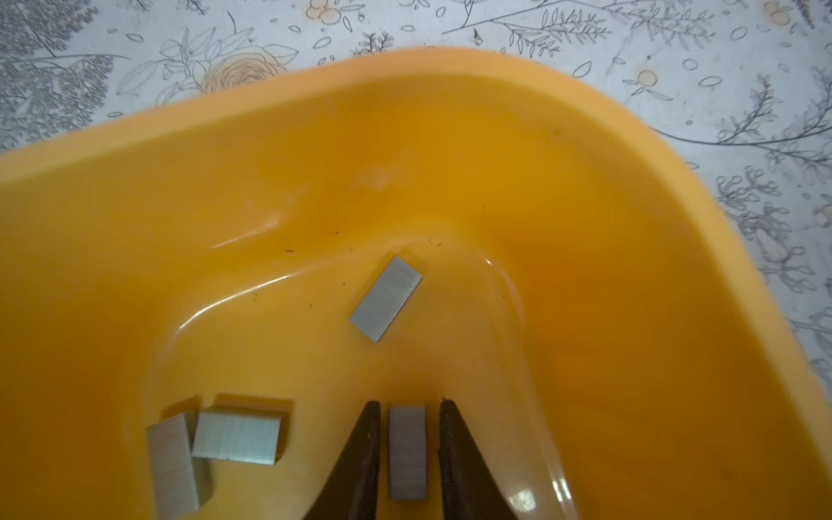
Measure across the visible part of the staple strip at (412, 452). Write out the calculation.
True size ≈ 1.2 cm
Edge pixels: (388, 453), (426, 452)
Apparent size = √((426 − 388)² + (453 − 452)²) = 38 px
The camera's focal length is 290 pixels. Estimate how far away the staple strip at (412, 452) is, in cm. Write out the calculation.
Depth = focal length × true size / apparent size = 290 × 1.2 / 38 = 9.2 cm
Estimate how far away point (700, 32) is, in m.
0.14
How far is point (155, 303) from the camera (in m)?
0.09
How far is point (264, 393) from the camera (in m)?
0.10
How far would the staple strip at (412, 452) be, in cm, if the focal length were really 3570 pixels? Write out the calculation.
Depth = focal length × true size / apparent size = 3570 × 1.2 / 38 = 112.7 cm
